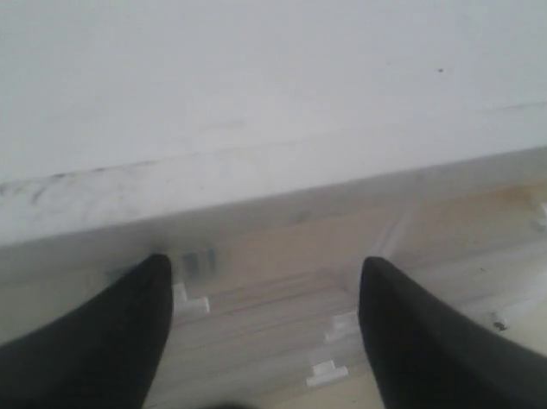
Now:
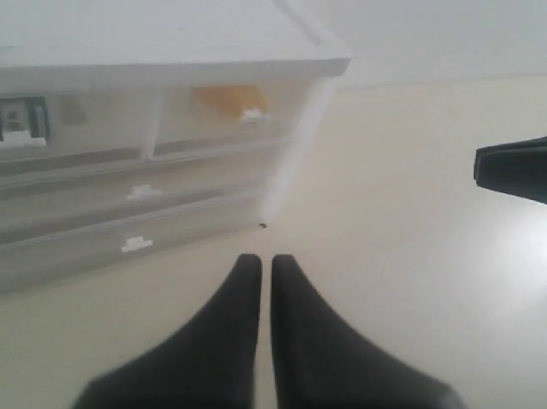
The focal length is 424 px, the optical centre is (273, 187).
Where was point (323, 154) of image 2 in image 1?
out of view
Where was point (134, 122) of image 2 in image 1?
[354, 245]
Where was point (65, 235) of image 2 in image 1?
[232, 375]
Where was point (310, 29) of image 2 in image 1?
out of view
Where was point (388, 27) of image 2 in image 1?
out of view
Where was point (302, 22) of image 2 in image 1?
out of view
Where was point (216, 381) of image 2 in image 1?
on the gripper
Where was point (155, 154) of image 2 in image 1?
hidden
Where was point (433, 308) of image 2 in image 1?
out of view
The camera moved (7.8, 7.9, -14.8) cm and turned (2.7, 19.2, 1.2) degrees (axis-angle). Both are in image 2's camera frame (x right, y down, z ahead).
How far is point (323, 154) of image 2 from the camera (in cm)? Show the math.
Match in image 1: out of view, so can't triangulate
Depth ≈ 69.1 cm
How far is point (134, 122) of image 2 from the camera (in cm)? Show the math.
Match in image 1: (354, 245)
Lens distortion: small
With the camera's turn undone = (354, 245) rotated by (-2.7, -19.2, -1.2) degrees = (212, 265)
Disparity in y = 265 - 122 = 143 px
Pixels from centre = 265 - 187 = 78 px
Depth = (focal length * move down - pixels from centre * move ahead) / disparity = (424 * 7.9 - 78 * (-14.8)) / 143 = (3349.6 - (-1154.4)) / 143 = 4504 / 143 = 31.5 cm
